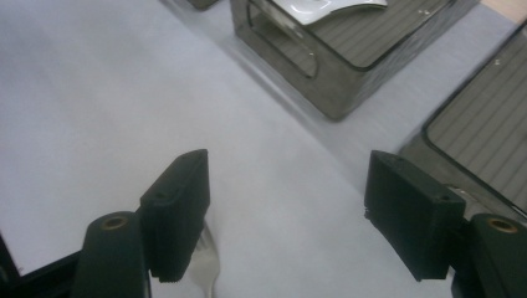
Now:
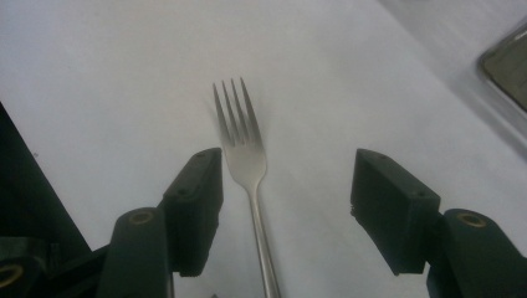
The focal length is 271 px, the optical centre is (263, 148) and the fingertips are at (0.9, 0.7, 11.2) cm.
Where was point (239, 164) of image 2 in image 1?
[196, 267]
